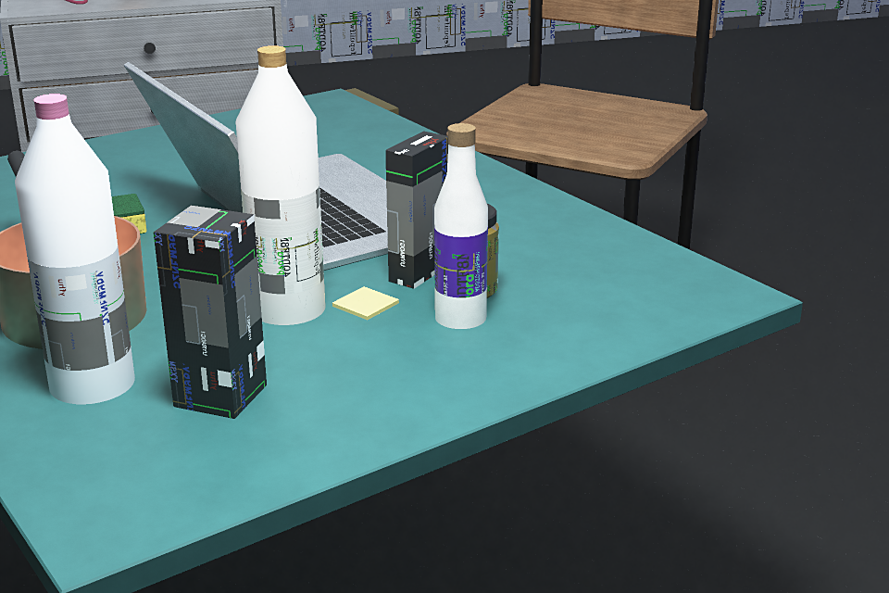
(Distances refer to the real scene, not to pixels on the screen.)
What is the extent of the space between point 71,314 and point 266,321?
263 millimetres

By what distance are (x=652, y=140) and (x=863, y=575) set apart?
0.94 metres

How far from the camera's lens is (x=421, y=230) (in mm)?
1491

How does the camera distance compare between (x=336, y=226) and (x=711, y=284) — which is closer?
(x=711, y=284)

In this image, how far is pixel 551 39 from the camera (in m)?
4.86

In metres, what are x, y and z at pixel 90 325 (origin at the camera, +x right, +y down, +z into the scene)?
(-0.354, 0.029, 1.234)

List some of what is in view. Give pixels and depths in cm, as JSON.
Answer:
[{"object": "box", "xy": [211, 309], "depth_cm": 119.3}]

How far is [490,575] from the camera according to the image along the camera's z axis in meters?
1.98

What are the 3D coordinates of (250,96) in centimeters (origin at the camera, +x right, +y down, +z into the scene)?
(-21.0, -21.6, 133.5)

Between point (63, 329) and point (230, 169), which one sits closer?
point (63, 329)

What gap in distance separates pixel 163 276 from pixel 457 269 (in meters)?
0.34

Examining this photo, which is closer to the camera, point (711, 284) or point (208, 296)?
point (208, 296)

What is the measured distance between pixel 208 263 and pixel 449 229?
30.3 cm

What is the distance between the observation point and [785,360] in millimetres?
2598

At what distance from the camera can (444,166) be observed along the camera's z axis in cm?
150.0

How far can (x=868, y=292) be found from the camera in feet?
9.48

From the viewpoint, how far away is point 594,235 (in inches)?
65.11

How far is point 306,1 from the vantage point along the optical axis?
4.52 metres
